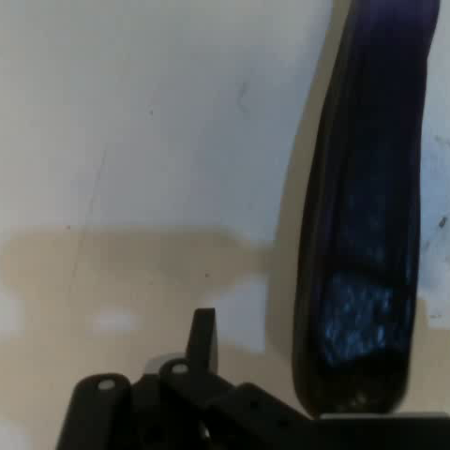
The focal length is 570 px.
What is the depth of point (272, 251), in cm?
22.6
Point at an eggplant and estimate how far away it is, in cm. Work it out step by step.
Position in the image: (361, 222)
Opposite edges: (306, 202), (419, 211)
Size in pixels = sqrt((419 - 306)**2 + (211 - 202)**2) = 113 px
Real size ~ 4.0 cm
Depth = focal length * real size / size in pixels = 570 * 4.0 / 113 = 20.2 cm
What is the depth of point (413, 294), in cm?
18.3
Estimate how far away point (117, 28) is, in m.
0.225
